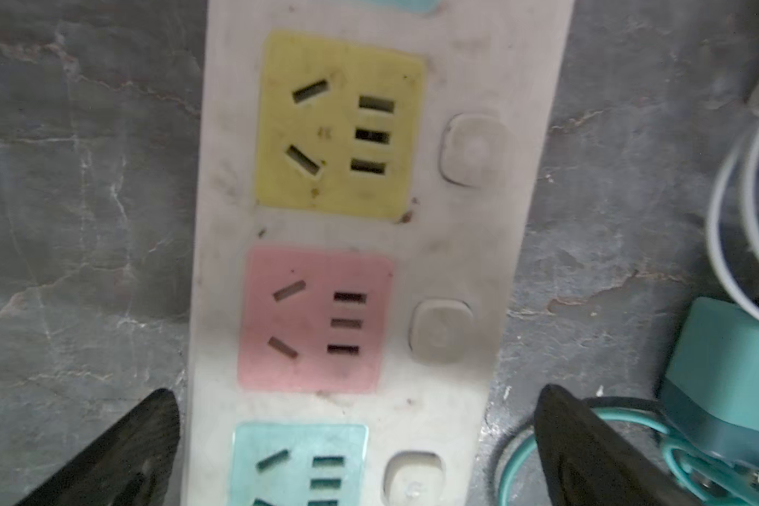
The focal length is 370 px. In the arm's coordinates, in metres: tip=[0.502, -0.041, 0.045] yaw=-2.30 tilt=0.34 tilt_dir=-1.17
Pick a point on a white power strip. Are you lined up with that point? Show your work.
White power strip: at (345, 231)
Where the gripper would land: (355, 412)
Gap right in the picture ≈ -0.002 m
Gap up in the picture ≈ 0.046 m
Picture right, in the arm's axes = (cos(yaw), sin(yaw)) = (cos(-2.30), sin(-2.30)) = (-0.666, -0.746)
Picture up, in the arm's axes = (-sin(yaw), cos(yaw)) = (0.746, -0.666)
Move = gap right * picture right + gap up * picture up = -0.002 * (-0.666, -0.746) + 0.046 * (0.746, -0.666) = (0.036, -0.029) m
Target = tip + move = (0.502, -0.041) + (0.036, -0.029) = (0.538, -0.070) m
Distance to move = sqrt(0.036^2 + (-0.029)^2) = 0.046 m
Lined up (within 0.02 m)? 0.046 >= 0.02, so no
